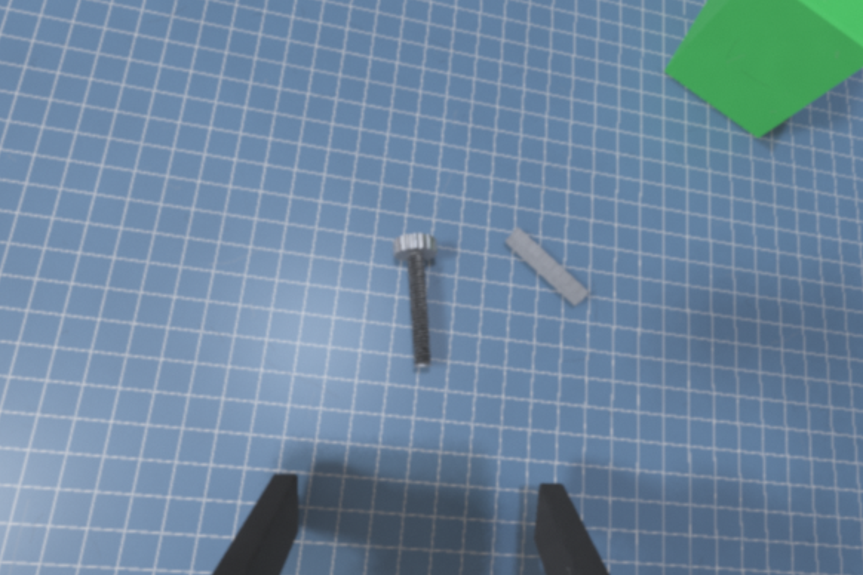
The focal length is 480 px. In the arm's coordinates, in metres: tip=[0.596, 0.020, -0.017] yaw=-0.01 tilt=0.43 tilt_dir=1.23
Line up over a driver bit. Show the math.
Driver bit: pixel (546, 267)
Spot straight below the gripper: (411, 499)
Offset right in the picture ≈ 0.042 m
Offset up in the picture ≈ 0.077 m
Picture right, in the arm's axes = (cos(yaw), sin(yaw)) = (cos(-0.01), sin(-0.01)) = (1.000, -0.010)
Picture up, in the arm's axes = (-sin(yaw), cos(yaw)) = (0.010, 1.000)
Move = offset right · picture right + offset up · picture up = 0.042 · (1.000, -0.010) + 0.077 · (0.010, 1.000) = (0.043, 0.077) m
Goal = tip + move = (0.596, 0.020) + (0.043, 0.077) = (0.639, 0.097) m
Length of the move = √(0.043² + 0.077²) = 0.088 m
Lined up already (within 0.02 m)? 0.088 ≥ 0.02, so no
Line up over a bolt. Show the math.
Bolt: pixel (415, 258)
Spot straight below the gripper: (411, 499)
Offset right in the picture ≈ -0.004 m
Offset up in the picture ≈ 0.075 m
Picture right, in the arm's axes = (cos(yaw), sin(yaw)) = (cos(-0.01), sin(-0.01)) = (1.000, -0.010)
Picture up, in the arm's axes = (-sin(yaw), cos(yaw)) = (0.010, 1.000)
Move = offset right · picture right + offset up · picture up = -0.004 · (1.000, -0.010) + 0.075 · (0.010, 1.000) = (-0.003, 0.075) m
Goal = tip + move = (0.596, 0.020) + (-0.003, 0.075) = (0.593, 0.095) m
Length of the move = √((-0.003)² + 0.075²) = 0.075 m
Lined up already (within 0.02 m)? 0.075 ≥ 0.02, so no
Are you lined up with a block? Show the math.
Block: pixel (794, 21)
Spot straight below the gripper: (411, 499)
Offset right in the picture ≈ 0.113 m
Offset up in the picture ≈ 0.156 m
Picture right, in the arm's axes = (cos(yaw), sin(yaw)) = (cos(-0.01), sin(-0.01)) = (1.000, -0.010)
Picture up, in the arm's axes = (-sin(yaw), cos(yaw)) = (0.010, 1.000)
Move = offset right · picture right + offset up · picture up = 0.113 · (1.000, -0.010) + 0.156 · (0.010, 1.000) = (0.115, 0.155) m
Goal = tip + move = (0.596, 0.020) + (0.115, 0.155) = (0.711, 0.175) m
Length of the move = √(0.115² + 0.155²) = 0.193 m
Lined up (within 0.02 m)? 0.193 ≥ 0.02, so no
